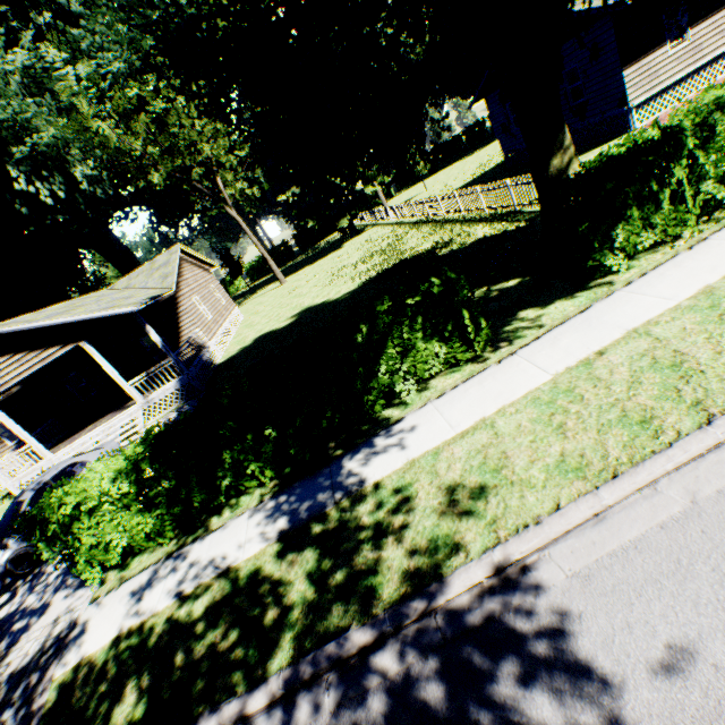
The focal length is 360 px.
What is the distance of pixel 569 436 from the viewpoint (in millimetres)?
4625

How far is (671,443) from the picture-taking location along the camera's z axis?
3.91 metres

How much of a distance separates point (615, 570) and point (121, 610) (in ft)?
25.1

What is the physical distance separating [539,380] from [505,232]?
9081 mm

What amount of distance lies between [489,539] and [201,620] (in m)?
4.32

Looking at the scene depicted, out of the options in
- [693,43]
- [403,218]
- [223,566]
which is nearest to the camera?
[223,566]

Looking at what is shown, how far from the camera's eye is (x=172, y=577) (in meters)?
6.41

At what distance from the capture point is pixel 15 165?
80.5ft

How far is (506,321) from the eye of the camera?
801cm

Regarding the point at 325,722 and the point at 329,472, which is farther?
the point at 329,472

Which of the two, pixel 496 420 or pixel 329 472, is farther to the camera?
pixel 329 472

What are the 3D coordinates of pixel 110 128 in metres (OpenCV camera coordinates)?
(-17.45, -16.19, 25.09)

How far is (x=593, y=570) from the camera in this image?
3428mm

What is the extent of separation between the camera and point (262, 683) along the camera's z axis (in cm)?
402

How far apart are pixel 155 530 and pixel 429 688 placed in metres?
6.45

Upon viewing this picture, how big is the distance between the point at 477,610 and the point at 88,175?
3615 cm

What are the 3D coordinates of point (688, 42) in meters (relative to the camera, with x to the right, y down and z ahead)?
(13.40, -13.17, 14.91)

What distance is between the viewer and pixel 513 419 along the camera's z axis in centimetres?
535

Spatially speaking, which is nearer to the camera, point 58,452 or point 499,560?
point 499,560

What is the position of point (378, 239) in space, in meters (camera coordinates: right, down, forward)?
(1.27, -9.53, 28.09)

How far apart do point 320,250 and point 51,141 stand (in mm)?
26847

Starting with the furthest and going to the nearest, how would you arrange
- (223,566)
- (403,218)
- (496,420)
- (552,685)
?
(403,218) > (223,566) > (496,420) > (552,685)

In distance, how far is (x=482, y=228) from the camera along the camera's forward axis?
15.4 m
